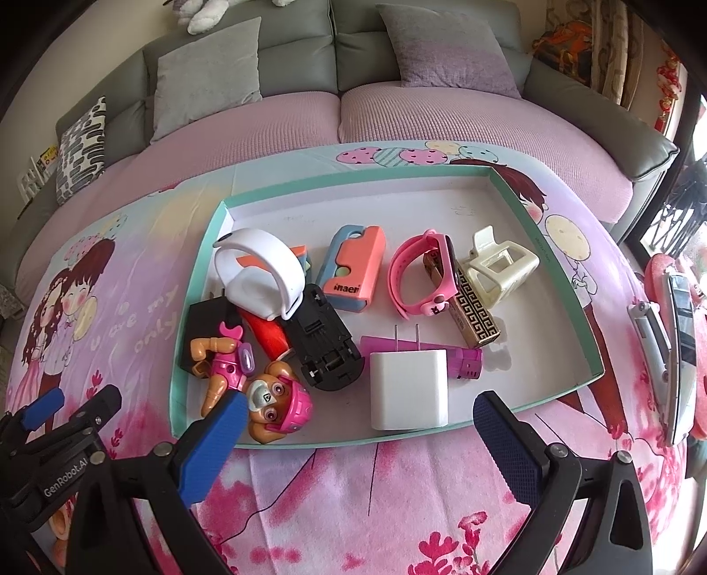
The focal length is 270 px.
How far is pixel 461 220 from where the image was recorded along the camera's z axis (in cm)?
23.6

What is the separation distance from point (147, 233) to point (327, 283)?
0.999 ft

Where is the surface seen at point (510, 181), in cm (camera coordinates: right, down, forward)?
(18.6, -16.1, 26.8)

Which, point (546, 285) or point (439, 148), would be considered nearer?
point (546, 285)

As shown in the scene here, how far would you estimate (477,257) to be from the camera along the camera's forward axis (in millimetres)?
185

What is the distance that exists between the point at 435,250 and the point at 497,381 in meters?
0.105

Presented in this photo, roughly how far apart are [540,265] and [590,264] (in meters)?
0.075

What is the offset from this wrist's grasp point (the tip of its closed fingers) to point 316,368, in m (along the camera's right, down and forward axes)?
(-0.026, -0.004, 0.028)

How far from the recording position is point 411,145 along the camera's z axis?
1.092ft

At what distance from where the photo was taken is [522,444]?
0.066 meters

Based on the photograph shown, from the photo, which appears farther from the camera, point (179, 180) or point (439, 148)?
point (179, 180)

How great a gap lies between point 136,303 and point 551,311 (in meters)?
0.404

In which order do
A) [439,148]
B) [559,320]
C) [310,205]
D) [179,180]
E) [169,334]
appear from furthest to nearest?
[179,180], [439,148], [310,205], [169,334], [559,320]

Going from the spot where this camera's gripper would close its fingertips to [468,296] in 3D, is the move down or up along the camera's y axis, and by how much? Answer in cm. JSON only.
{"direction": "up", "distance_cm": 4.8}

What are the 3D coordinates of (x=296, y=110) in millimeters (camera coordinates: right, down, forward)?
(-146, -475, 499)

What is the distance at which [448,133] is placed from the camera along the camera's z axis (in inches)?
15.33

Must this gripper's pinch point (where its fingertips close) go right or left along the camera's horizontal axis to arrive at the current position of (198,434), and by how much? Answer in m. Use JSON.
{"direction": "left", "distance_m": 0.054}

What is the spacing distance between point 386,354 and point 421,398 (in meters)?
0.030

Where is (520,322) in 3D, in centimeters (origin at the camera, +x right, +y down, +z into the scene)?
(12.2, 0.7, 17.9)

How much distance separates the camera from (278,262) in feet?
0.456

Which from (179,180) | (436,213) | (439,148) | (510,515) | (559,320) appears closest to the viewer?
(510,515)

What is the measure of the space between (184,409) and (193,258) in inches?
6.54

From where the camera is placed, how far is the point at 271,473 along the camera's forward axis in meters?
0.144

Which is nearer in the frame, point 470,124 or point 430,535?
point 430,535

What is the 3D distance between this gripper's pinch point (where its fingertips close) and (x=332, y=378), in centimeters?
2.7

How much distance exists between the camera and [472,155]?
30.9cm

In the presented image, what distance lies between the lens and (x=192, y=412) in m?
0.161
